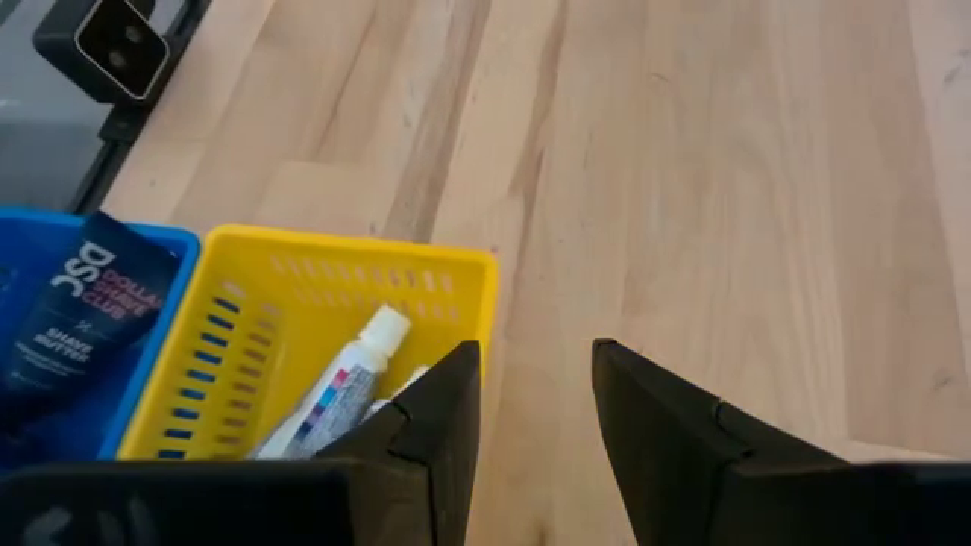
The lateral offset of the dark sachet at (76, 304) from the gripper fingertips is 16.9 cm left.
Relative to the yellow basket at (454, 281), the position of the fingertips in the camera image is lower.
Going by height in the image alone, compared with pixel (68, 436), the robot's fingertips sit higher.
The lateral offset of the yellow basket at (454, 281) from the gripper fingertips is 2.3 cm left.
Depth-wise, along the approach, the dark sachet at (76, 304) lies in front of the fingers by 7.6 cm.
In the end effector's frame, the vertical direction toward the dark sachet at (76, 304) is down.
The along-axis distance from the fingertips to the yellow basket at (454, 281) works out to 7.6 cm.
